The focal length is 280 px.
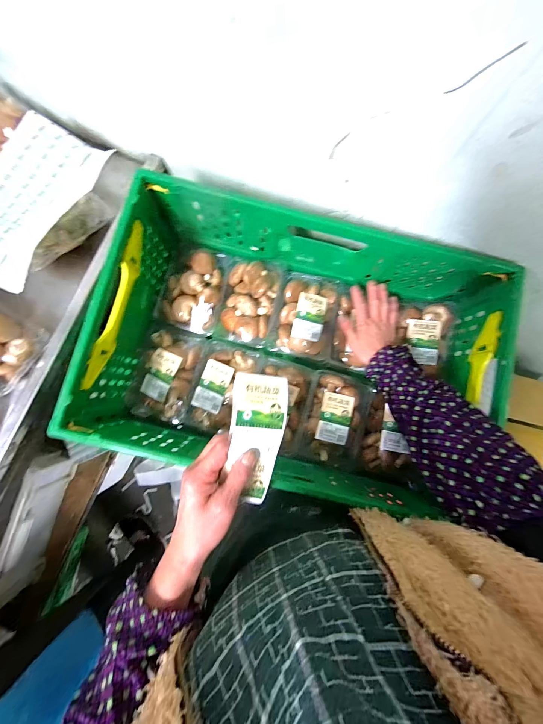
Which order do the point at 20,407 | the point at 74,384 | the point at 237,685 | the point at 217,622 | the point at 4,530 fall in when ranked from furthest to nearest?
the point at 4,530 → the point at 20,407 → the point at 74,384 → the point at 217,622 → the point at 237,685

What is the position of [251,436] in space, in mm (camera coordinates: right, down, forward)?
(-22, 82, 302)

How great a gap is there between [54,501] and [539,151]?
42.77 inches

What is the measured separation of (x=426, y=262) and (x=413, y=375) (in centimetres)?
20.2

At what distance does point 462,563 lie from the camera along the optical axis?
0.23 m

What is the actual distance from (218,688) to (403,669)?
0.12 meters

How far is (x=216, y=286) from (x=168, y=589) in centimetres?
47.0

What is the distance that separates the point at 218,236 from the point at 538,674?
609 mm

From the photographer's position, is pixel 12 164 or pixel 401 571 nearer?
pixel 401 571

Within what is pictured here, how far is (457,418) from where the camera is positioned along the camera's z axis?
350 mm

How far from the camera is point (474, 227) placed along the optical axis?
404 mm

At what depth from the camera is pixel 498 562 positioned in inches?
7.61

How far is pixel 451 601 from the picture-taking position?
17.8cm

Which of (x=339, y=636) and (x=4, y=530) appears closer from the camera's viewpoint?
(x=339, y=636)

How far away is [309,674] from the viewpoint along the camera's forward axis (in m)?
0.15

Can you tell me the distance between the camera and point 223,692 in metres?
0.18

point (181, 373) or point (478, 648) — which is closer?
point (478, 648)

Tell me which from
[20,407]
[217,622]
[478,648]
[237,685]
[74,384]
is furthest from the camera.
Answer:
[20,407]

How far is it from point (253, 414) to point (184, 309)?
318 mm

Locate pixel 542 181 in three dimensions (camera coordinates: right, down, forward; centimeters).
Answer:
(29.7, -19.9, 30.2)

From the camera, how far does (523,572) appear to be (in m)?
0.18

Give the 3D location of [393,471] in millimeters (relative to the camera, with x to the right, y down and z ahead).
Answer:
(225, 203, 511)

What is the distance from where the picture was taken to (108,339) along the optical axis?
0.42 metres
